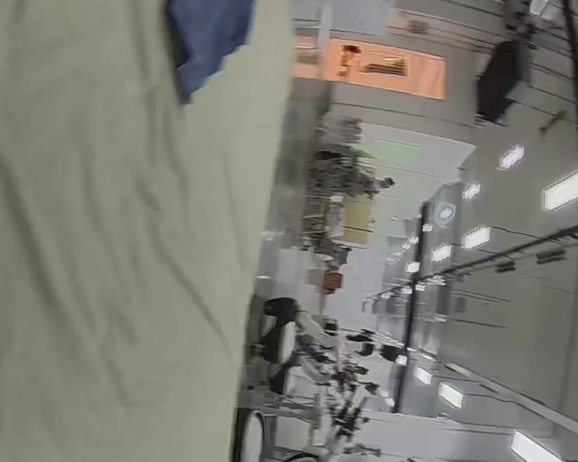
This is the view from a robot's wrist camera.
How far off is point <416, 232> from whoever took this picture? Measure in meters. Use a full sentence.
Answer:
Point <416, 232> has a depth from the camera of 9.16 m.
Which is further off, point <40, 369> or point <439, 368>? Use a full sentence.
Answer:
Comparing how far point <40, 369> and point <439, 368> are from the camera, the farther is point <439, 368>.
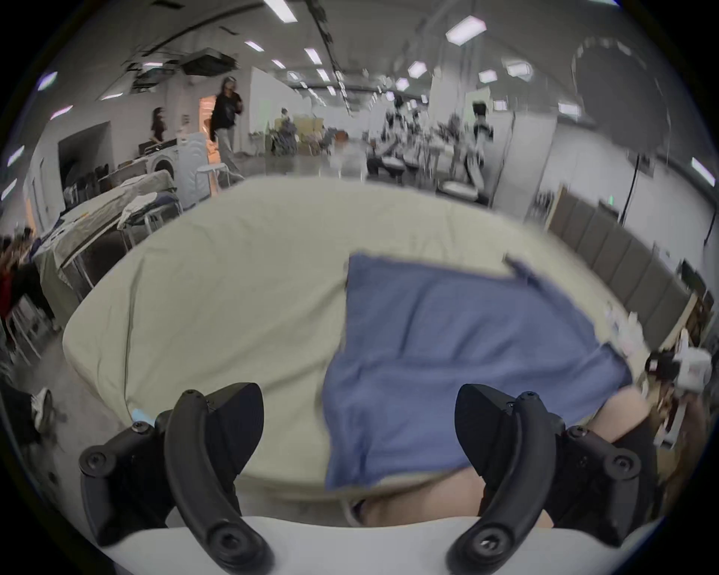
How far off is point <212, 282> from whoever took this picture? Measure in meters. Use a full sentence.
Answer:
Point <212, 282> has a depth from the camera of 0.32 m.
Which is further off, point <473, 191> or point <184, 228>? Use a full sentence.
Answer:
Comparing how far point <473, 191> and point <184, 228> are from the camera, the farther is point <473, 191>.
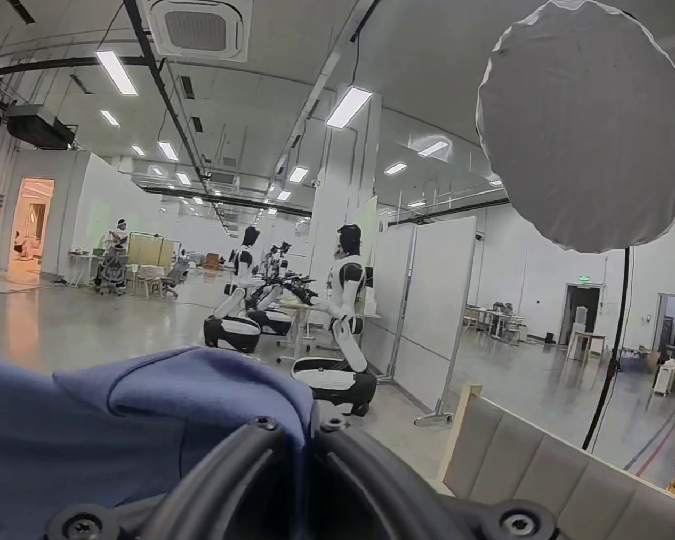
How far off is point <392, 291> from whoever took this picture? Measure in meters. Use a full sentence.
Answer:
Point <392, 291> has a depth from the camera of 3.59 m.
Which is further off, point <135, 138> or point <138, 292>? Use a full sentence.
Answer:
Comparing how far point <135, 138> and point <138, 292> are from the camera, the farther is point <135, 138>.
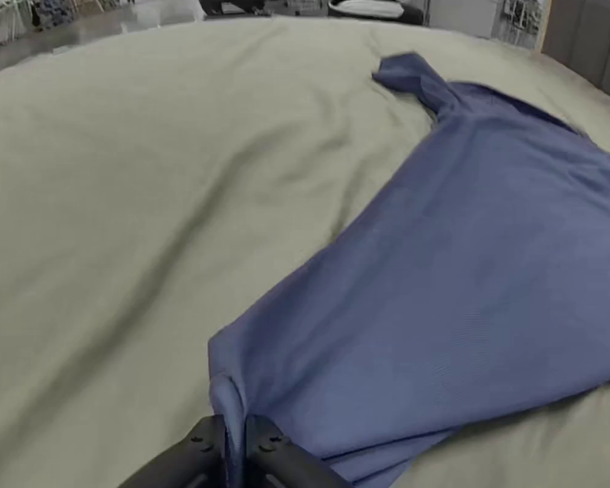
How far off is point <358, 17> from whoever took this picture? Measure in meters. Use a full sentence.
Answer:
Point <358, 17> has a depth from the camera of 2.22 m.
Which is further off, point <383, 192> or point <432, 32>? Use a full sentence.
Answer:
Comparing how far point <383, 192> and point <432, 32> are from the camera, the farther is point <432, 32>.
